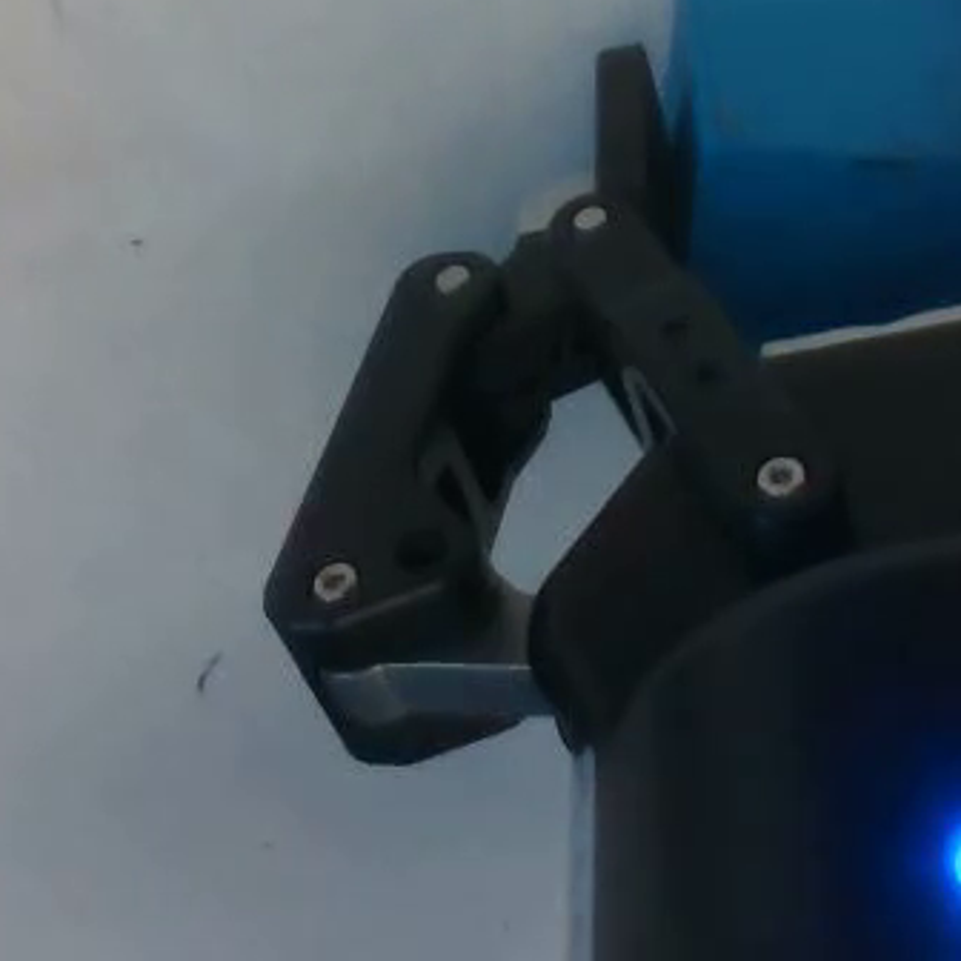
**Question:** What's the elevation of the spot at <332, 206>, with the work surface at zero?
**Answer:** 0.0 cm

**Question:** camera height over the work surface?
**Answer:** 23.1 cm

